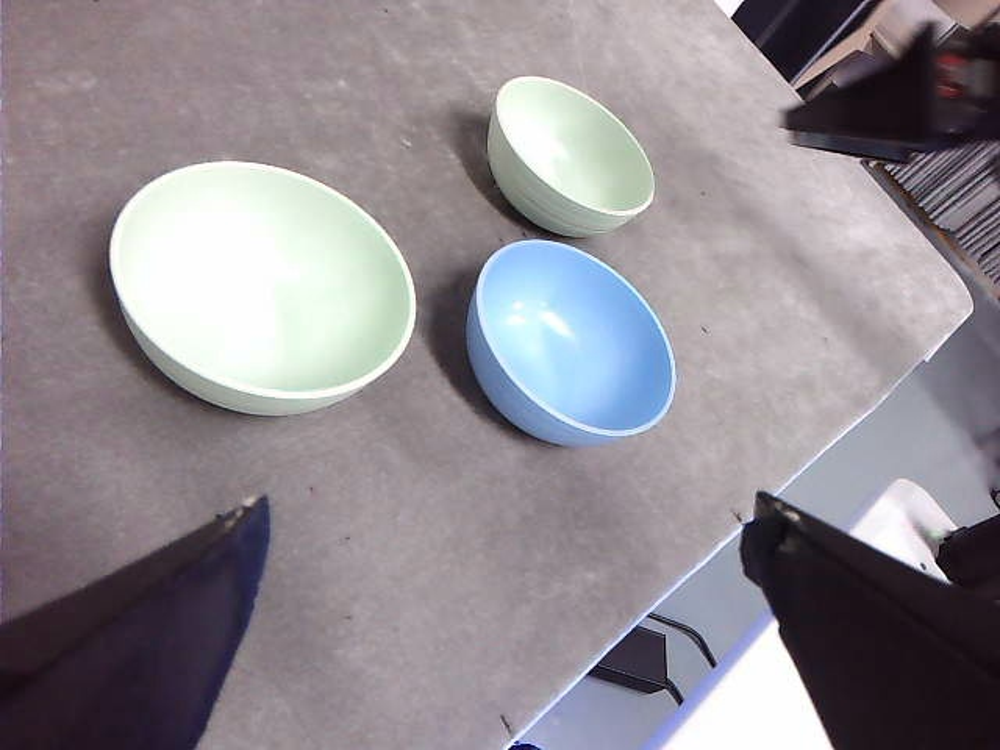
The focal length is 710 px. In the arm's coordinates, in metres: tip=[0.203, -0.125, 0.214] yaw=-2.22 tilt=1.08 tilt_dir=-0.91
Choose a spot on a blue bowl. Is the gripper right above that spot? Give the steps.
Blue bowl: at (572, 339)
Where the gripper would land: (288, 742)
Error right in the picture ≈ 0.138 m
Error up in the picture ≈ 0.249 m
Picture right, in the arm's axes = (cos(yaw), sin(yaw)) = (cos(-2.22), sin(-2.22)) = (-0.605, -0.797)
Picture up, in the arm's axes = (-sin(yaw), cos(yaw)) = (0.797, -0.605)
Move = error right * picture right + error up * picture up = 0.138 * (-0.605, -0.797) + 0.249 * (0.797, -0.605) = (0.115, -0.261) m
Goal = tip + move = (0.203, -0.125) + (0.115, -0.261) = (0.318, -0.386) m
Length of the move = sqrt(0.115^2 + (-0.261)^2) = 0.285 m
Lined up (within 0.02 m)? 0.285 >= 0.02, so no
